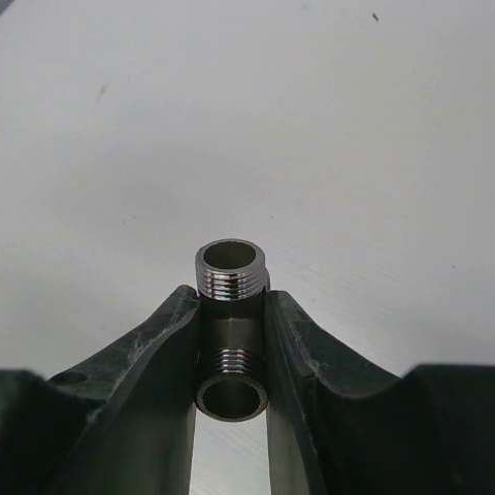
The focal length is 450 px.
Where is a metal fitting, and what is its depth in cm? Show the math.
Pixel: (229, 260)
Edge pixels: (232, 239), (232, 421)
Span in pixels = 421 − 239 = 182 px
Physical span ≈ 5.3 cm
Distance = focal length × physical span / span in pixels = 450 × 5.3 / 182 = 13.1 cm
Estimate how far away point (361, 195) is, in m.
0.402
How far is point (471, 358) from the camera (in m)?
0.326
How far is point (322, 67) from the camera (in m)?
0.476
